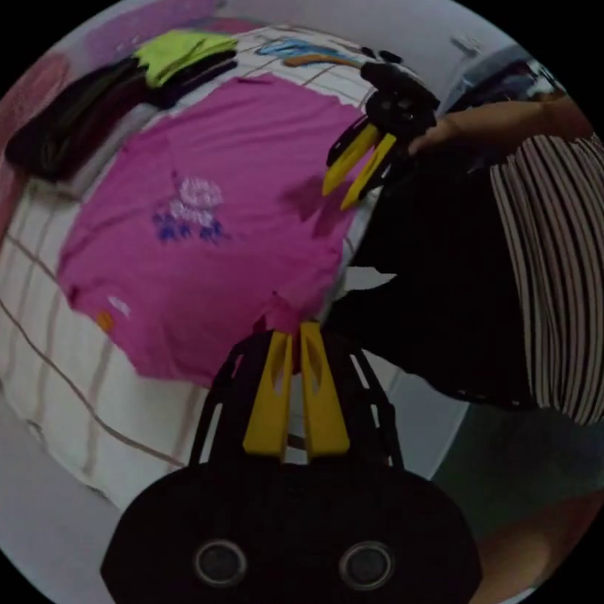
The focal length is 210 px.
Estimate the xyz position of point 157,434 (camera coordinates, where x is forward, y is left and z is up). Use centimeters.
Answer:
(27.0, 26.9, -24.1)

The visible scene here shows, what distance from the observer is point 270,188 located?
14.70 inches

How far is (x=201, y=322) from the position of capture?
315mm

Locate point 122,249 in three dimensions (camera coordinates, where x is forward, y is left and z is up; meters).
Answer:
(0.295, 0.338, 0.113)

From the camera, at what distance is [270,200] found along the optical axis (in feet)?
1.210

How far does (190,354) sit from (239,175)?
1.162 ft

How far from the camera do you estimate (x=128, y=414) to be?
0.843 feet

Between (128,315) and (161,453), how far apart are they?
0.894 ft

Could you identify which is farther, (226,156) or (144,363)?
(226,156)

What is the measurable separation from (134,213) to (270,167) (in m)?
0.292

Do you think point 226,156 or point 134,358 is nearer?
point 134,358

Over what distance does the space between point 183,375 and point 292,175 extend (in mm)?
439

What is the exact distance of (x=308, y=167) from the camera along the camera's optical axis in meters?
0.402

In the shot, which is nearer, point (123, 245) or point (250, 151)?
point (123, 245)

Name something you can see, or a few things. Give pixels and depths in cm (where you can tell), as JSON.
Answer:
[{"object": "pink t-shirt", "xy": [225, 225], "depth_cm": 34.4}, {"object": "bed", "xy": [42, 313]}, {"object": "neon yellow-green garment", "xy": [178, 52]}]

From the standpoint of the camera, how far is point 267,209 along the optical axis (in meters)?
0.364

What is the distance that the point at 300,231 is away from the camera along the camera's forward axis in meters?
0.370

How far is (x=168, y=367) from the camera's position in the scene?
29.1 cm
